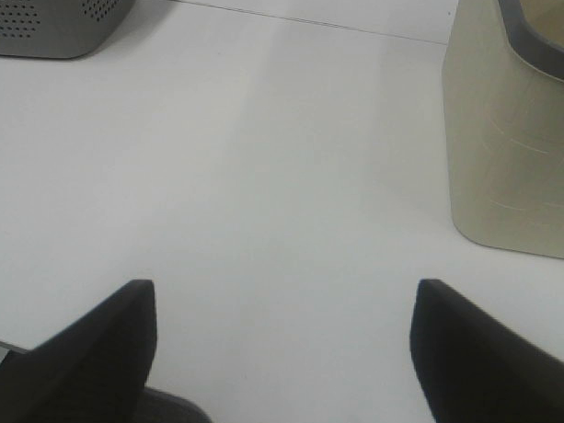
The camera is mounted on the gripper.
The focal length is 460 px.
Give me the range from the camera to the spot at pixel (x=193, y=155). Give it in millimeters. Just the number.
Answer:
398
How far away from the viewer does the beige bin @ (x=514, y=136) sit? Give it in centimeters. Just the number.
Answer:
26.5
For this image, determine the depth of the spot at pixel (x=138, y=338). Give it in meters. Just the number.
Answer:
0.106
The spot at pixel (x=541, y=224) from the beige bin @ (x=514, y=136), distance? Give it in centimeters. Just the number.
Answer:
8.2
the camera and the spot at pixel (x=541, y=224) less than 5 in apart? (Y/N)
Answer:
N
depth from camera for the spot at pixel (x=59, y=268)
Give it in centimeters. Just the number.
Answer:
32.9
